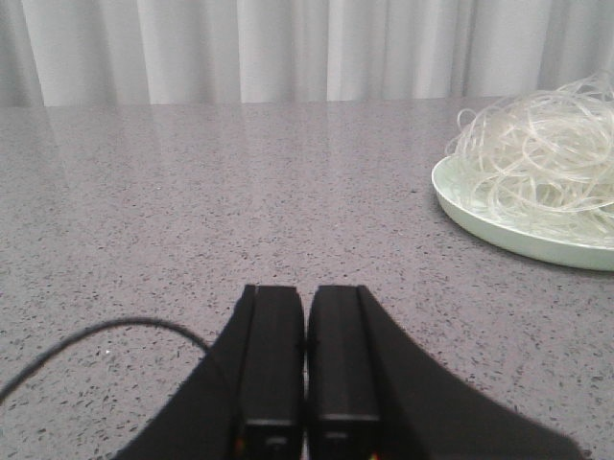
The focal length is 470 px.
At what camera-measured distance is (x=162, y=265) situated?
0.945ft

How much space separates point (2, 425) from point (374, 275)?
187mm

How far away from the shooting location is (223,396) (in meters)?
0.072

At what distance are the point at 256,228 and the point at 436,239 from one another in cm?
12.2

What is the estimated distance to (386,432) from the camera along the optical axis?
0.074m

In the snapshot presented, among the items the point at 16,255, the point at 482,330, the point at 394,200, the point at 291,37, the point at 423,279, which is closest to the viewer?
the point at 482,330

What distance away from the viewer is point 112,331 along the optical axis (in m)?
0.234

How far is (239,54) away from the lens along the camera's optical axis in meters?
0.669

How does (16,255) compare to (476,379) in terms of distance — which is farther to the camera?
(16,255)

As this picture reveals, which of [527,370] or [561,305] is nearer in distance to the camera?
[527,370]

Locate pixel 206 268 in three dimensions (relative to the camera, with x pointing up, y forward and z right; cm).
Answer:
(-3.6, 28.4, -6.1)

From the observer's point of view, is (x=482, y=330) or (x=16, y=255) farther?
(x=16, y=255)

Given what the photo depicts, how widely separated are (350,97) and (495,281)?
1.561 ft

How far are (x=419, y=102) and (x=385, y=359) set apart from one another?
640 mm

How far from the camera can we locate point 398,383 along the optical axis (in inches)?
2.87

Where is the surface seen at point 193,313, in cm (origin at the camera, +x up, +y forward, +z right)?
(-5.5, 24.5, -5.9)

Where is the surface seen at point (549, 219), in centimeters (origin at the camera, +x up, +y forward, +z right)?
(-0.7, 28.7, 14.6)

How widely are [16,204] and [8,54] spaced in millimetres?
407

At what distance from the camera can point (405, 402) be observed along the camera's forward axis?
6.8cm

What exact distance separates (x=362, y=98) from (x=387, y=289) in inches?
19.20

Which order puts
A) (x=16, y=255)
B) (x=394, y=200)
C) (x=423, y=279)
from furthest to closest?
(x=394, y=200), (x=16, y=255), (x=423, y=279)

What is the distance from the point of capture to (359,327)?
9.9 cm

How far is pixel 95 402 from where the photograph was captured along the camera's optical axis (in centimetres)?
19.3
